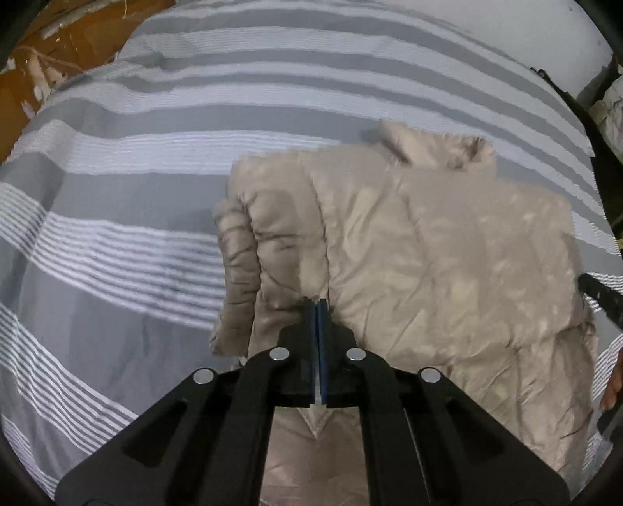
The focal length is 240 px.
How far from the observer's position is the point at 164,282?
0.639 feet

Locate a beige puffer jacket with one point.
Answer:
[409, 248]

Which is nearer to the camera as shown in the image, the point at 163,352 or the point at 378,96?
the point at 163,352

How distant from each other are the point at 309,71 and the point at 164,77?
1.356 ft

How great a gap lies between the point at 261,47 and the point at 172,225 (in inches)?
24.75

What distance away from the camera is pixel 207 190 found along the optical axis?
0.831 feet

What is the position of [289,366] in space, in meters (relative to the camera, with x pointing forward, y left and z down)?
(0.078, 0.009, 0.041)

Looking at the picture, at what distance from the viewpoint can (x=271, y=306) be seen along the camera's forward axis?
12.8 cm

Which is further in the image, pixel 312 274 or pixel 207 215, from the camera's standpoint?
pixel 207 215

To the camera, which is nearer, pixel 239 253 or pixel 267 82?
pixel 239 253

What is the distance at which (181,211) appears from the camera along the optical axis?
0.237 meters

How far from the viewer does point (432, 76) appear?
1.664 feet

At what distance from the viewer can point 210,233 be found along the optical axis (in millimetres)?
226

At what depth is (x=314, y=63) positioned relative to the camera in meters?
0.496

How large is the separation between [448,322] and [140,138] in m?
0.492

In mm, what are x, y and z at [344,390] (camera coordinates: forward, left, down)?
(68, -10, 45)

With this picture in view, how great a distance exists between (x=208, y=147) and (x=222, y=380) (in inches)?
12.42

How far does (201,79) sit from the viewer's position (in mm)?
430
